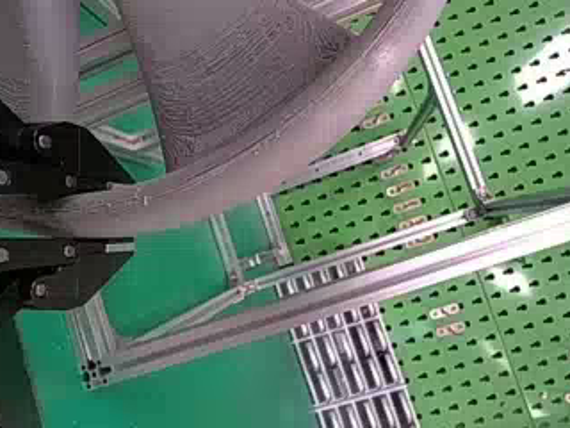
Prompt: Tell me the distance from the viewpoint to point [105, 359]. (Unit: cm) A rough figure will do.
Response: 28 centimeters

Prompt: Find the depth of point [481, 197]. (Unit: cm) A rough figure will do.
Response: 58 centimeters

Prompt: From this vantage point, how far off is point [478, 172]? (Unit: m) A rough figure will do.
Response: 0.59 meters

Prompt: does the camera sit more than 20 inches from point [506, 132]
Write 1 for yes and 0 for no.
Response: 1

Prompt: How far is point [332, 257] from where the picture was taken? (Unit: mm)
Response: 641 millimeters

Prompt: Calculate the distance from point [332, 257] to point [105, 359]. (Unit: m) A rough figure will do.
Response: 0.42 meters

